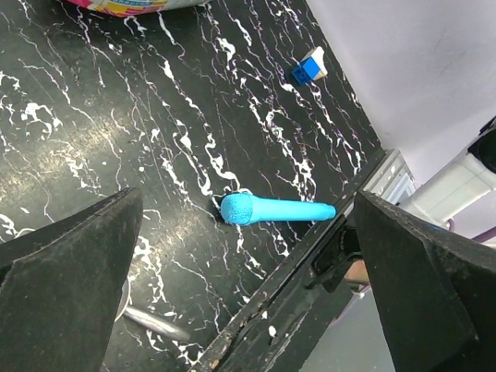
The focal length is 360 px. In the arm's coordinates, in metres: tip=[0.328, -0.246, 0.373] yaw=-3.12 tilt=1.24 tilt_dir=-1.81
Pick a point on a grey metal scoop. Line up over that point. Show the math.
Grey metal scoop: pixel (151, 321)
Going straight down, the gripper lands at: (68, 233)
Offset right in the picture ≈ 0.095 m
Offset up in the picture ≈ -0.100 m
Picture right, in the arm's axes = (cos(yaw), sin(yaw)) = (cos(-3.12), sin(-3.12)) = (-1.000, -0.022)
Picture up, in the arm's axes = (-sin(yaw), cos(yaw)) = (0.022, -1.000)
Move = offset right * picture right + offset up * picture up = 0.095 * (-1.000, -0.022) + (-0.100) * (0.022, -1.000) = (-0.097, 0.098) m
New position = tip + move = (0.328, -0.246) + (-0.097, 0.098) = (0.231, -0.148) m
Distance to move = sqrt((-0.097)^2 + 0.098^2) = 0.138 m
Lined up already (within 0.02 m)? 0.138 >= 0.02, so no
